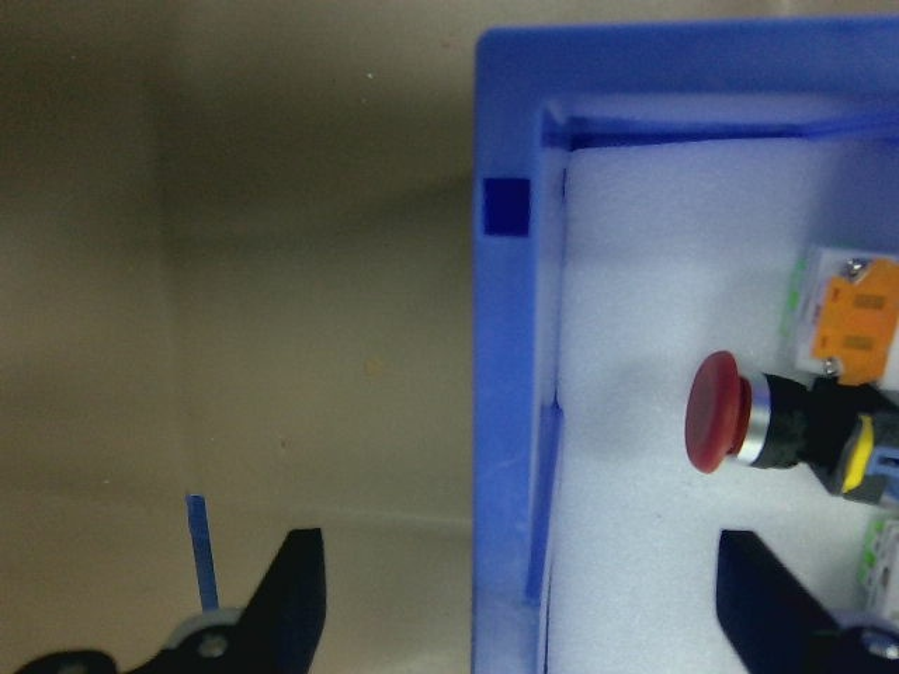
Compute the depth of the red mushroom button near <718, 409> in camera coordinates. approximately 19.2 cm
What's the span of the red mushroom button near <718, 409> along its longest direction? approximately 3.7 cm
